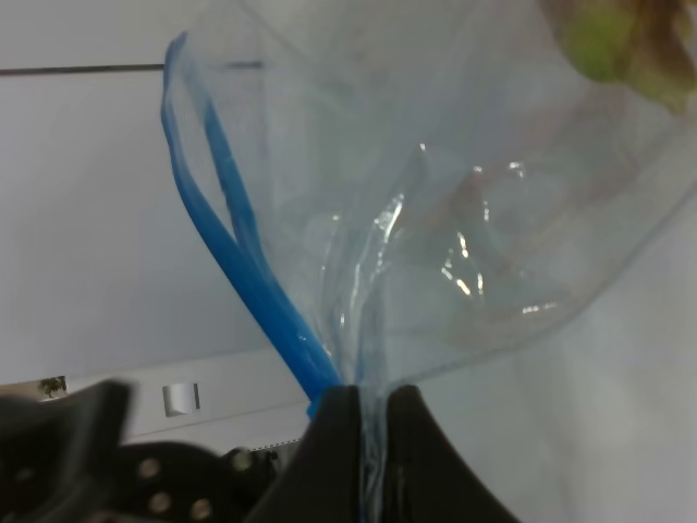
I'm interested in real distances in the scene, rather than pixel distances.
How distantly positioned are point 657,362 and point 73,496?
21.2 centimetres

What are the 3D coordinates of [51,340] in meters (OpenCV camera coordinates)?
(-0.365, 0.092, 0.823)

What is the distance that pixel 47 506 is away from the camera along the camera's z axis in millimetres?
86

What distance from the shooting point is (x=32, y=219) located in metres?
0.71

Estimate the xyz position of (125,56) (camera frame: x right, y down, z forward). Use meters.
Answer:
(-0.200, -0.191, 0.602)

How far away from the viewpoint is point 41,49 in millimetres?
594

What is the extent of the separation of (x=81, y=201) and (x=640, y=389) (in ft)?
1.99

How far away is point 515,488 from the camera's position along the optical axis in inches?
13.66

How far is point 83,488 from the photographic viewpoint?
0.10m

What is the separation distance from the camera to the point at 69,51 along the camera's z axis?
23.54 inches

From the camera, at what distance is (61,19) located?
58.0cm

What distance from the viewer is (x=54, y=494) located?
88mm

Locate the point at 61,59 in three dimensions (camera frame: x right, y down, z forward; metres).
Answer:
(-0.258, -0.187, 0.601)

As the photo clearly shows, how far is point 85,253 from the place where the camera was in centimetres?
74.3
